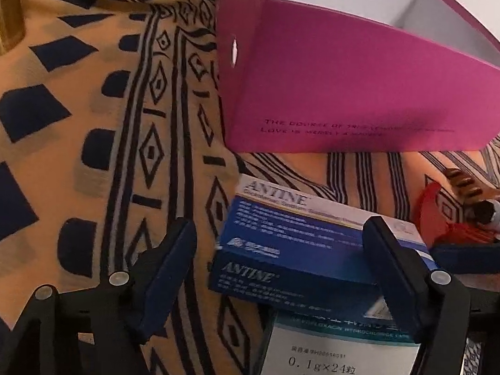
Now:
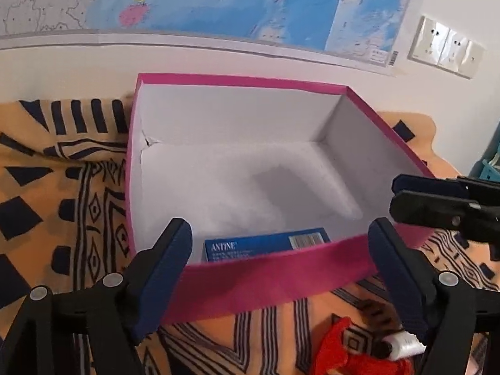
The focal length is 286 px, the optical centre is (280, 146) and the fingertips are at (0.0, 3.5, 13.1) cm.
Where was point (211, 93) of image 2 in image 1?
out of view
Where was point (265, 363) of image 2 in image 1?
[364, 205]
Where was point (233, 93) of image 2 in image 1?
out of view
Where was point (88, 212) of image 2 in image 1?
[155, 43]
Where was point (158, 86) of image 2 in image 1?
out of view
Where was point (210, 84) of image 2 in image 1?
out of view
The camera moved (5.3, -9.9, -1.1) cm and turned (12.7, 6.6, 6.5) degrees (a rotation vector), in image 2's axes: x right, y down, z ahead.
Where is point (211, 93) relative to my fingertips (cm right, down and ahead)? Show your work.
Match in image 1: out of view, so can't triangulate
Depth ≈ 33.9 cm
Right of the camera ≈ -8.4 cm
Down from the camera ≈ -6.5 cm
Offset = (right, down, depth) - fingertips = (-8.4, -6.5, 33.9) - (0.0, 3.5, 13.1) = (-8.4, -10.0, 20.8) cm
Between the fingers? no
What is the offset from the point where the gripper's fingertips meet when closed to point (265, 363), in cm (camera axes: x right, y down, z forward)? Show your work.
Match in image 1: (364, 205)
Lens distortion: too large to triangulate
Depth ≈ 18.2 cm
Right of the camera ≈ -1.1 cm
Down from the camera ≈ 17.5 cm
Offset = (right, down, depth) - fingertips = (-1.1, 17.5, 18.2) - (0.0, 3.5, 13.1) = (-1.1, 14.0, 5.1) cm
Between the fingers? no
